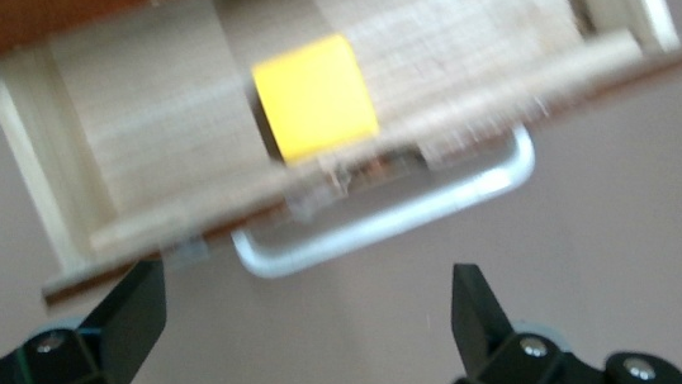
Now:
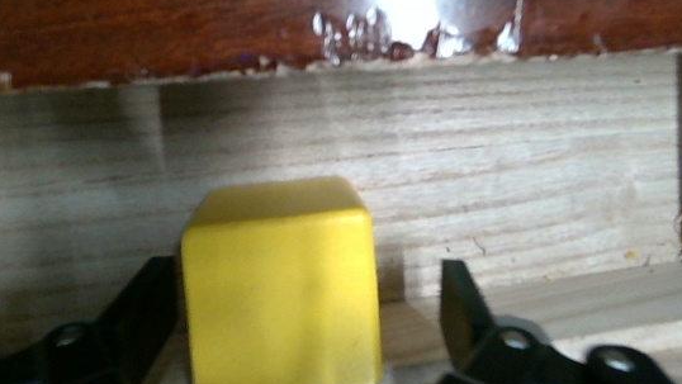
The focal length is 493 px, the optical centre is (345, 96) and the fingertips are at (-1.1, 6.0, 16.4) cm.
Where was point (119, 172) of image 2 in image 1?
[211, 73]
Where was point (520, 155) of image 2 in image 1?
out of view
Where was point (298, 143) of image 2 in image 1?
[306, 28]
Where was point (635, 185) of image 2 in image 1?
out of view
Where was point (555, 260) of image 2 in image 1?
[491, 59]
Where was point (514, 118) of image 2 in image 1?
out of view
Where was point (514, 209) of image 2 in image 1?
[454, 33]
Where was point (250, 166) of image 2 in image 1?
[283, 49]
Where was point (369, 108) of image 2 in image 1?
out of view
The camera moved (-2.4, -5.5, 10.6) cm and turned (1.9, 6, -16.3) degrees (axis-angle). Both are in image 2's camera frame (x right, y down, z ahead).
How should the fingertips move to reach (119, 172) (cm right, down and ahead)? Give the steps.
Match in image 1: (211, 73)
Lens distortion: small
Corrected for the turn = (211, 73) rotated by (-1.9, -6, 16.3) degrees = (165, 43)
Disparity in y = 43 - 172 = -129 px
Pixels from centre = 43 - 96 = -53 px
Depth = (focal length * move down - pixels from centre * move ahead) / disparity = (493 * (-5.5) - (-53) * 10.6) / (-129) = (-2711.5 - (-561.8)) / (-129) = -2149.7 / (-129) = 16.7 cm
Right of the camera = (x - centre x) * depth / focal length = (119 - 345) * 16.7 / 493 = -7.7 cm
Down from the camera = (y - centre y) * depth / focal length = (172 - 96) * 16.7 / 493 = 2.6 cm
From the fingertips = (right, down, depth) - fingertips = (-7.7, 2.6, 16.7) - (-1.1, 6.0, 16.4) = (-6.6, -3.4, 0.3) cm
Would the fingertips close on that exact spot? no
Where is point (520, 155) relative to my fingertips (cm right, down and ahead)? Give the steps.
Match in image 1: out of view, so can't triangulate
Depth ~ 18.2 cm
Right of the camera = (x - centre x) * depth / focal length = (520 - 345) * 18.2 / 493 = 6.5 cm
Down from the camera = (y - centre y) * depth / focal length = (155 - 96) * 18.2 / 493 = 2.2 cm
From the fingertips = (right, down, depth) - fingertips = (6.5, 2.2, 18.2) - (-1.1, 6.0, 16.4) = (7.6, -3.8, 1.8) cm
Would the fingertips close on that exact spot? no
